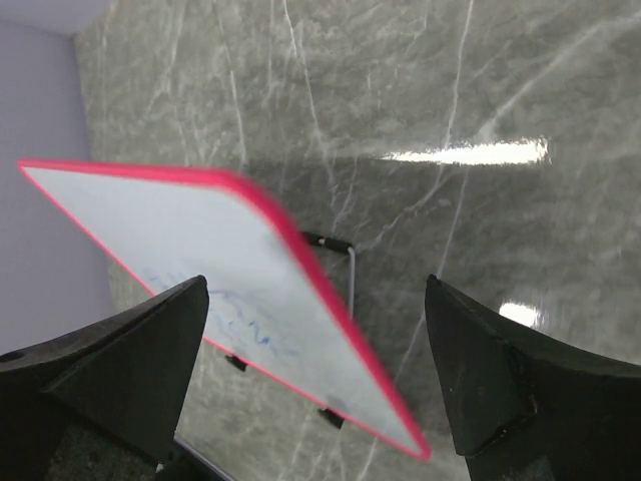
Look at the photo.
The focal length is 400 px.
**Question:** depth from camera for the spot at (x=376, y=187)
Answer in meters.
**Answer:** 0.326 meters.

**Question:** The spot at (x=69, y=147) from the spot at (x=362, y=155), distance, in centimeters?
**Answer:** 66.8 centimeters.

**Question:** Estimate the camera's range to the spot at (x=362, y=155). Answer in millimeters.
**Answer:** 331 millimeters.

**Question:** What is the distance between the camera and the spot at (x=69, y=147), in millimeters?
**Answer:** 738 millimeters.

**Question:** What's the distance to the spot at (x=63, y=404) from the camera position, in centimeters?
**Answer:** 7.0 centimeters.

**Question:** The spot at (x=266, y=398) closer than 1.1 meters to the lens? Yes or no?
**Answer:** Yes.

